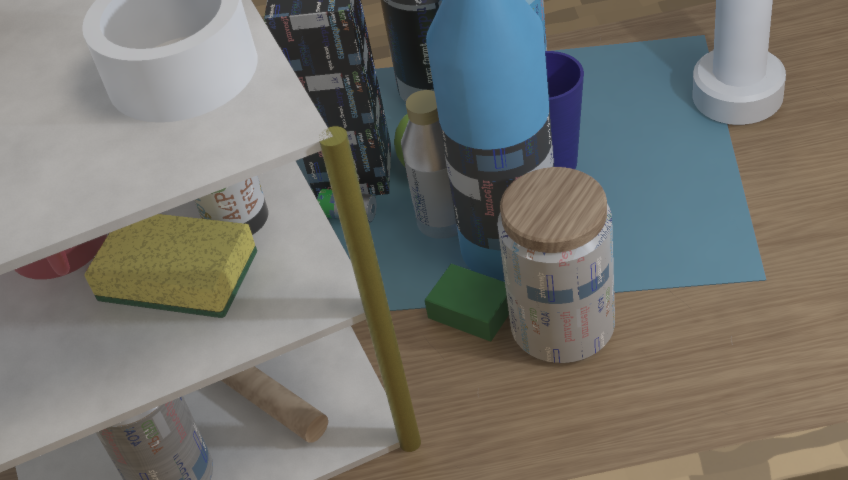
- quick q: the spot at pixel <555, 254> farther from cam than the bottle at <427, 167>? Reply YES or NO.
- NO.
- How far back from the lens is the sponge at <173, 265>?
- 82.9 centimetres.
- What's the camera depth reading for the jar at <558, 263>?
- 87.4 centimetres.
